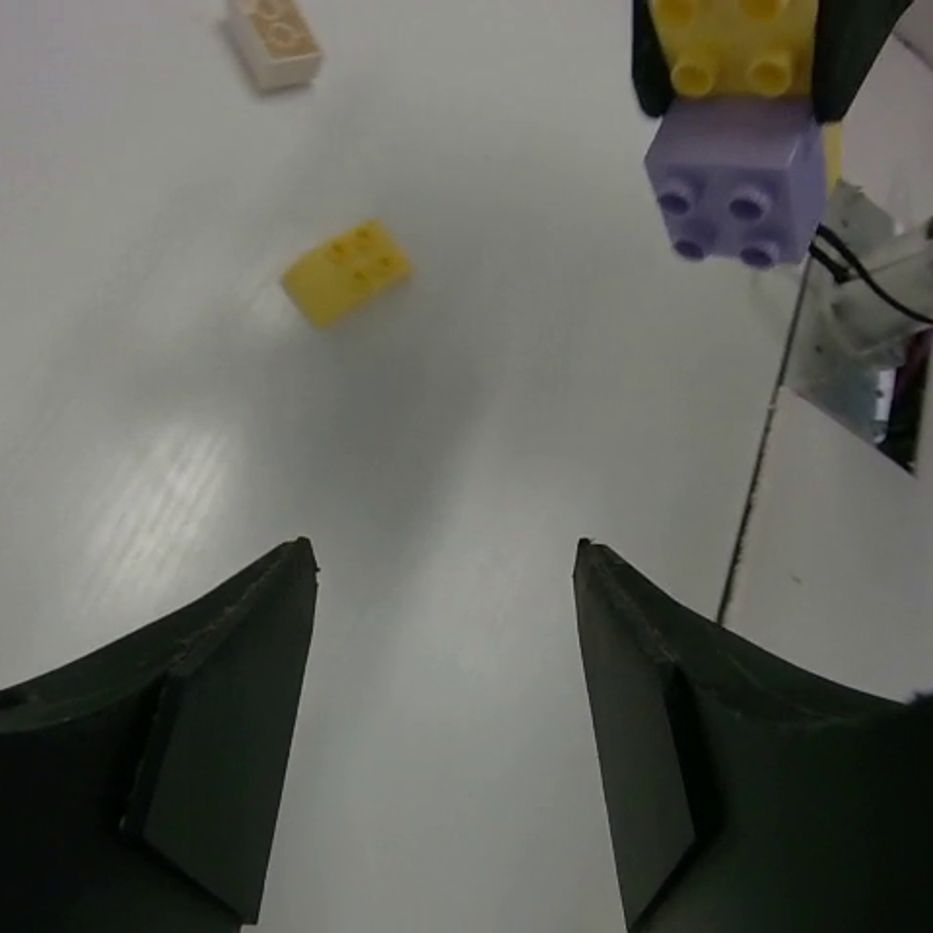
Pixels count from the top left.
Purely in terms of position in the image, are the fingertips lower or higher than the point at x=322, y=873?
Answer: higher
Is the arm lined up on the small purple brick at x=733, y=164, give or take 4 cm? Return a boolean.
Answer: false
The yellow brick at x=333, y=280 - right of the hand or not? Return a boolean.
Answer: false
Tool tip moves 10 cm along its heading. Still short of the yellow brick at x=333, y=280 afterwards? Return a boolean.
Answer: true
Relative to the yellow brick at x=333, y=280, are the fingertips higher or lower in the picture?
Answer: lower
